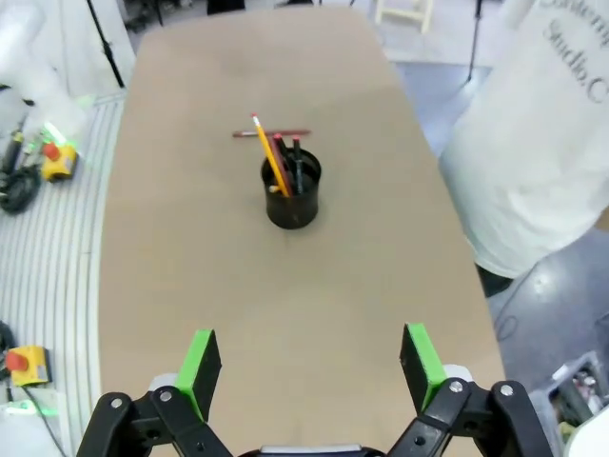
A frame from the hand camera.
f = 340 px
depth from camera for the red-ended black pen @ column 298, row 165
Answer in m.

0.478m, roughly.

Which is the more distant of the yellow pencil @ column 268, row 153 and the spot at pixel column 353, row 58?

The spot at pixel column 353, row 58 is deeper.

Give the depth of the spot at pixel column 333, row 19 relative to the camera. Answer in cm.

79.3cm, roughly.

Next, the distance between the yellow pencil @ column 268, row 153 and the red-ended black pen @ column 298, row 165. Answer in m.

Around 0.052m, point to point.

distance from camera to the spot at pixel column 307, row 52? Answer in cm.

Estimated at 72.2cm.

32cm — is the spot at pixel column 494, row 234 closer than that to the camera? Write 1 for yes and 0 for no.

0

